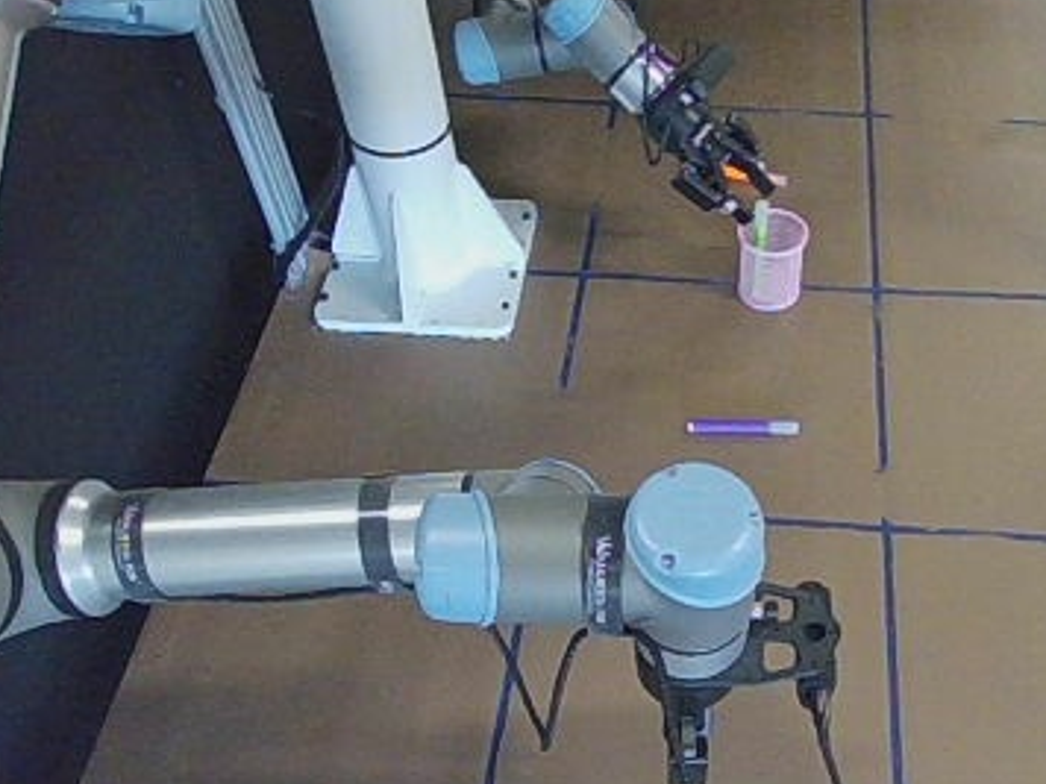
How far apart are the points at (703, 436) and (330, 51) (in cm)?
59.4
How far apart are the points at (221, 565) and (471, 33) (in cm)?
87.1
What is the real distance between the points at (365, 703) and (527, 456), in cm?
35.5
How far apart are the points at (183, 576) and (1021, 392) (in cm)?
100.9
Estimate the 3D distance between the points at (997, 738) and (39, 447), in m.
1.01
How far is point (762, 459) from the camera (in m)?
1.30
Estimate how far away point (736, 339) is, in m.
1.41
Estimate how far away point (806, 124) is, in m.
1.69
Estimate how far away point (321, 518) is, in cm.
71.7
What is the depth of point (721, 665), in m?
0.69
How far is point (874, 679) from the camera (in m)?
1.13
